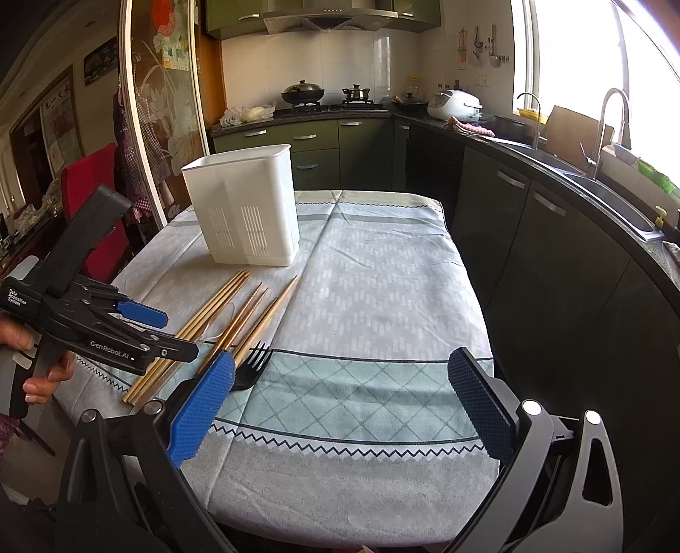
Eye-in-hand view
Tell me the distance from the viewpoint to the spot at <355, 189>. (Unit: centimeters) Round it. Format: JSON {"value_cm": 191}
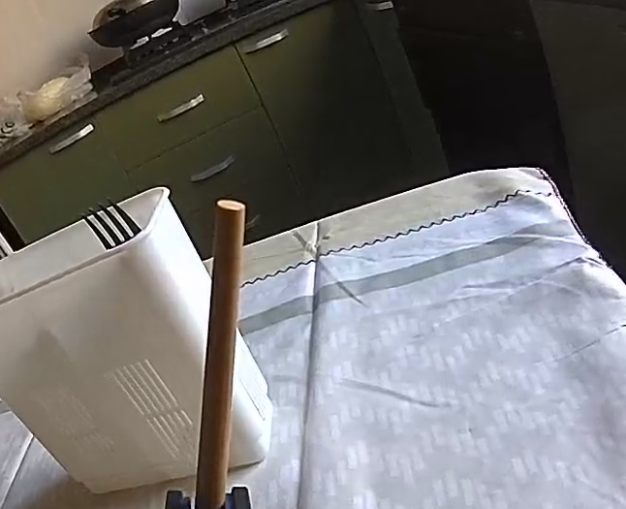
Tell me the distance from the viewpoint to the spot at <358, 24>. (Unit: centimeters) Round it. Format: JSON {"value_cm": 180}
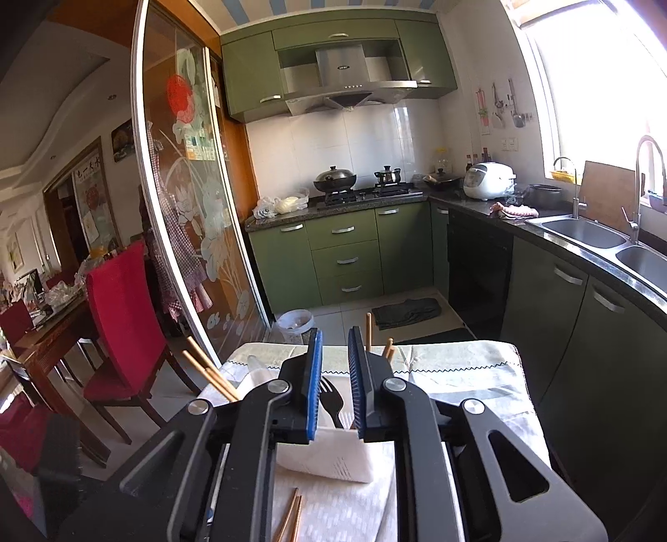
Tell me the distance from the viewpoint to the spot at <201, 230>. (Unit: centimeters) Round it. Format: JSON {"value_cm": 111}
